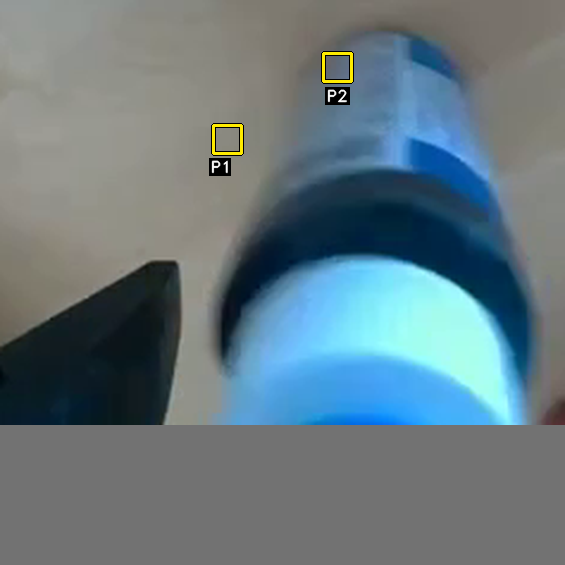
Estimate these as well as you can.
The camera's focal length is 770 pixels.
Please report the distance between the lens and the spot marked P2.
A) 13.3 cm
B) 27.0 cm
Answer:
A)
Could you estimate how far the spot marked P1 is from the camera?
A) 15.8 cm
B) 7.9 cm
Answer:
A)
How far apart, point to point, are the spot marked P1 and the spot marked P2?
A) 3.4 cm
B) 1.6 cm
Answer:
A)
